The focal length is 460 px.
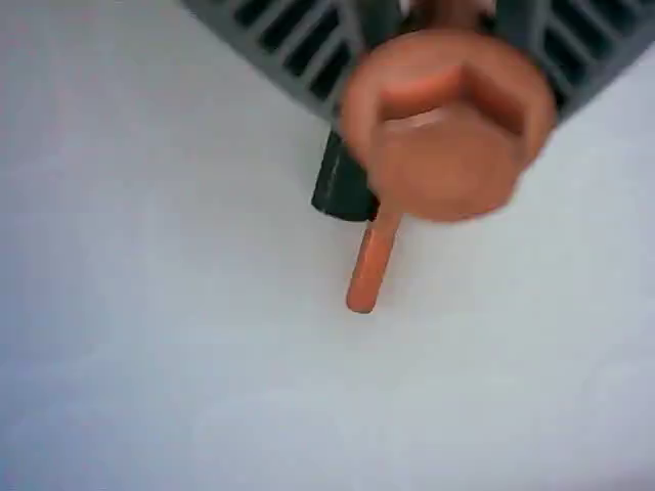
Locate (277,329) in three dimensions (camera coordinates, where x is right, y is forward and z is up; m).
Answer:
(-0.032, 0.297, -0.054)

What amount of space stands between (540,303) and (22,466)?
33.6 centimetres

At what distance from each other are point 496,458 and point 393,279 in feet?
0.41

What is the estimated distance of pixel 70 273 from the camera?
0.30m

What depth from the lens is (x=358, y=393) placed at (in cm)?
29.0

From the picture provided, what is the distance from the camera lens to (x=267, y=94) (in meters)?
0.33

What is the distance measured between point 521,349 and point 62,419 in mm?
287

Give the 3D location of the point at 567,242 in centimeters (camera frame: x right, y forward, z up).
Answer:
(16.5, 31.9, 0.2)

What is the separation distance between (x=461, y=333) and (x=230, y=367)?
0.491 feet

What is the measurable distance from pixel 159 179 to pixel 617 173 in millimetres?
322

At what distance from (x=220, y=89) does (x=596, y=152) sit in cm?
27.3

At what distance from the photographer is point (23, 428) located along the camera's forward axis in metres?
0.27

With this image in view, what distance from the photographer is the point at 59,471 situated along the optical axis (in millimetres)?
269

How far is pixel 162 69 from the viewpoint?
1.079 feet

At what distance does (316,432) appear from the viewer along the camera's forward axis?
0.929ft

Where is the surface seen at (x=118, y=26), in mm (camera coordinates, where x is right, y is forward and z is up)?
(-151, 336, 159)

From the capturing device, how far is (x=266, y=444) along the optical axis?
0.919 feet

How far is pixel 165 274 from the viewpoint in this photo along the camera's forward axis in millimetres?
302
